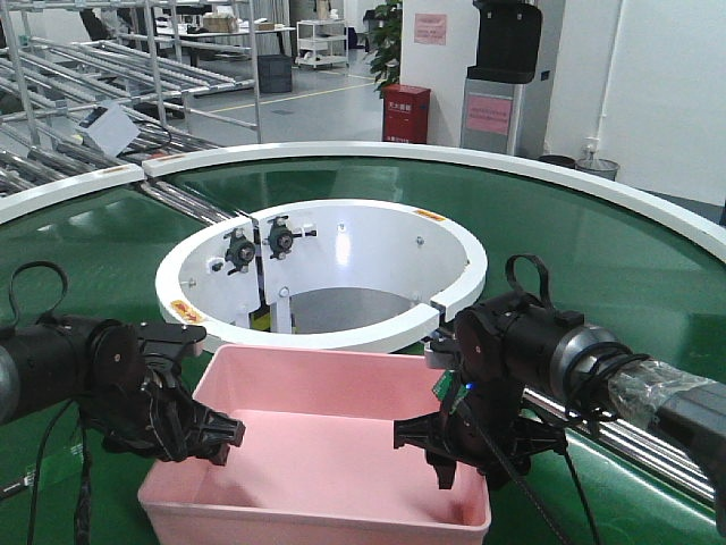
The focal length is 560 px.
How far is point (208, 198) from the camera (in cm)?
154.0
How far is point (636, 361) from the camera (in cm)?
33.2
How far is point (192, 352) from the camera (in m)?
0.550
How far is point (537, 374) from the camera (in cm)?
37.4
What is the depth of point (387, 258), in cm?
138.1
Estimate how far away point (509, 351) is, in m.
0.397
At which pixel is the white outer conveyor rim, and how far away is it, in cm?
(697, 220), 124.4 cm
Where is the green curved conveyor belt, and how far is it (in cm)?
(625, 269), 113.5 cm
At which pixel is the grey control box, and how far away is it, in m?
(110, 123), 1.966 m
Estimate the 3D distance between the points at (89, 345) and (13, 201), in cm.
117.4
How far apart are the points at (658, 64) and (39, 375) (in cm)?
356.4
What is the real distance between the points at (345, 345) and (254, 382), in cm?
15.6
